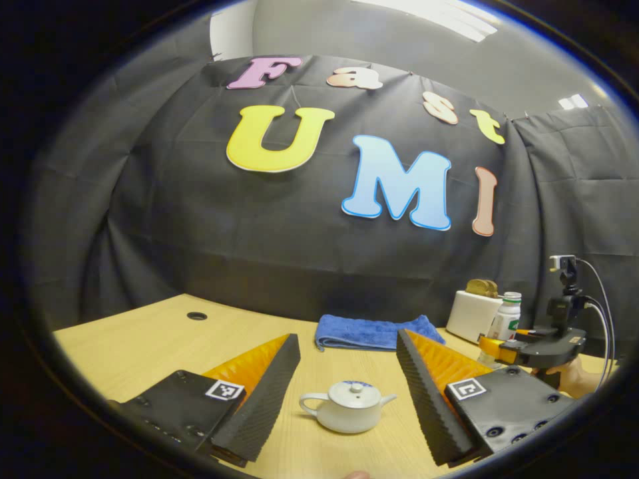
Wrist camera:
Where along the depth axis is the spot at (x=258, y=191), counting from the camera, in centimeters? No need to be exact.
Estimated at 63cm.
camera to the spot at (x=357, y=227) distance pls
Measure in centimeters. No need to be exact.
I'd say 63cm.
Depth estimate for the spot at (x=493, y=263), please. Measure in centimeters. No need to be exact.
Around 64cm.
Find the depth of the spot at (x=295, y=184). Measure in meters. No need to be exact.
I'd estimate 0.63m.
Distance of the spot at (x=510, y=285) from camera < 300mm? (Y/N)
N
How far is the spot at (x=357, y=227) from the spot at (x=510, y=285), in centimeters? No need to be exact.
approx 77cm
